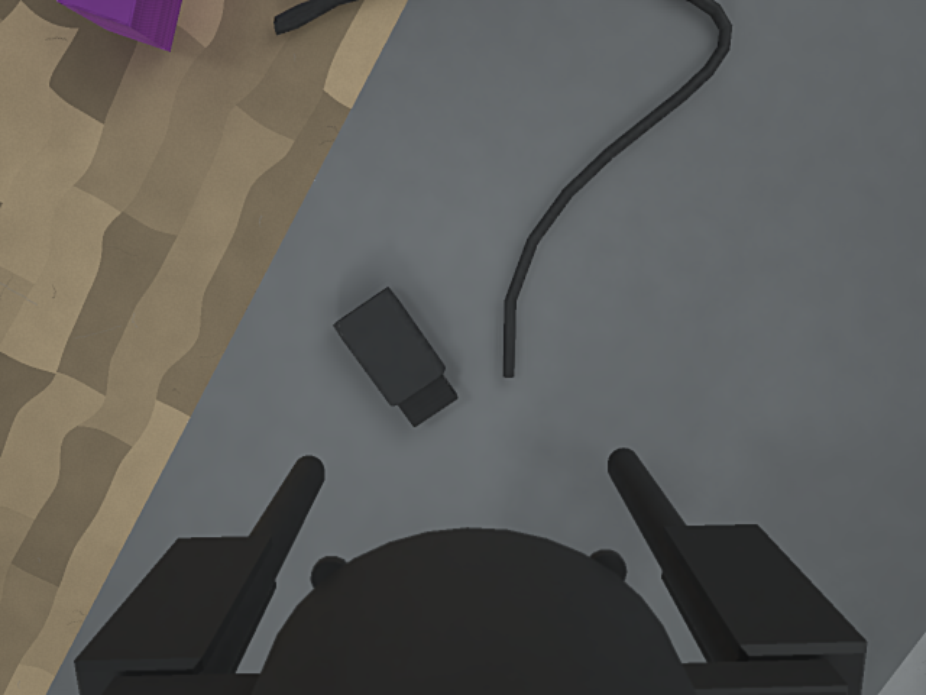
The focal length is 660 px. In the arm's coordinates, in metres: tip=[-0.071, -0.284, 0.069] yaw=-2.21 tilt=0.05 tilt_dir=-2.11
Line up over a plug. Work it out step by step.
Plug: pixel (397, 356)
Spot straight below the gripper: (451, 378)
Gap right in the image: about -0.021 m
Gap up in the image: about 0.011 m
Image right, in the arm's axes = (cos(yaw), sin(yaw)) = (cos(-2.21), sin(-2.21)) = (-0.597, -0.803)
Image up, in the arm's axes = (-sin(yaw), cos(yaw)) = (0.803, -0.597)
Move = gap right * image right + gap up * image up = -0.021 * (-0.597, -0.803) + 0.011 * (0.803, -0.597) = (0.021, 0.010) m
Target = tip + move = (-0.071, -0.284) + (0.021, 0.010) = (-0.050, -0.274) m
Length of the move = sqrt(0.021^2 + 0.010^2) = 0.023 m
Lined up already (within 0.02 m)? 0.023 >= 0.02, so no
